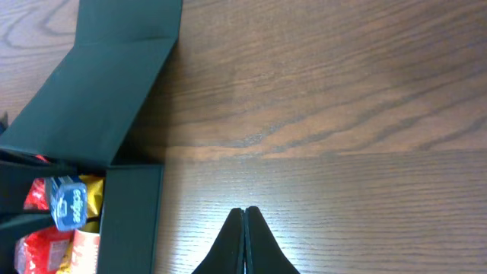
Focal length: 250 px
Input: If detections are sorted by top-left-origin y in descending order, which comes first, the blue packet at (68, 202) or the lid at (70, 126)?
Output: The blue packet
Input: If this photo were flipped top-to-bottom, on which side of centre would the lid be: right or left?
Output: Left
